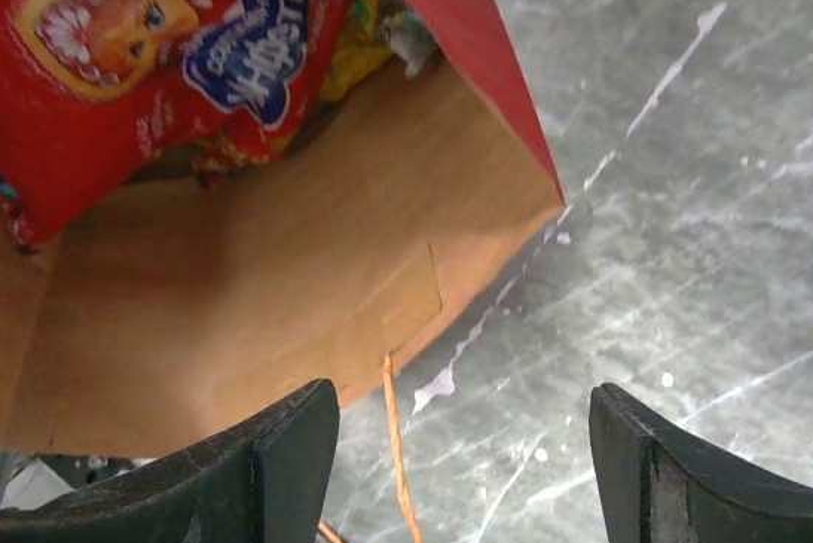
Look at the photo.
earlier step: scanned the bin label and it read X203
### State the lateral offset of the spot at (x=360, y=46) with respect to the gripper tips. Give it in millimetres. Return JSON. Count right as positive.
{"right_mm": -76}

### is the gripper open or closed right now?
it's open

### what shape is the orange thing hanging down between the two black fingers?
long and thin, like a strip

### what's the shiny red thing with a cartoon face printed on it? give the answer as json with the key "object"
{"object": "candy packet"}

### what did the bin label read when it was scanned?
X203

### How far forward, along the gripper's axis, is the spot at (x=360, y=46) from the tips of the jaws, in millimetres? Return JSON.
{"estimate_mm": 283}

